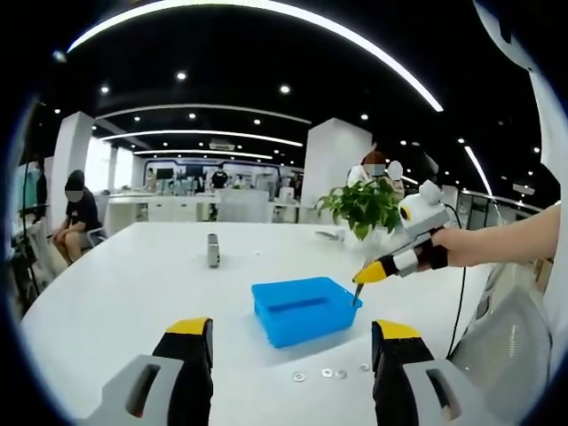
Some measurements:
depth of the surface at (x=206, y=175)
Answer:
469cm
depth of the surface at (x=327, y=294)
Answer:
38cm
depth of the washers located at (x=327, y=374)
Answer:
19cm
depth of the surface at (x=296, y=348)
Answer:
24cm
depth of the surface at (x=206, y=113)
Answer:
322cm
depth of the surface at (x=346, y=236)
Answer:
87cm
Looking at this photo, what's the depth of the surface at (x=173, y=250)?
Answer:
55cm
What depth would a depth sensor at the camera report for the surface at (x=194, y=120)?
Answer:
345cm
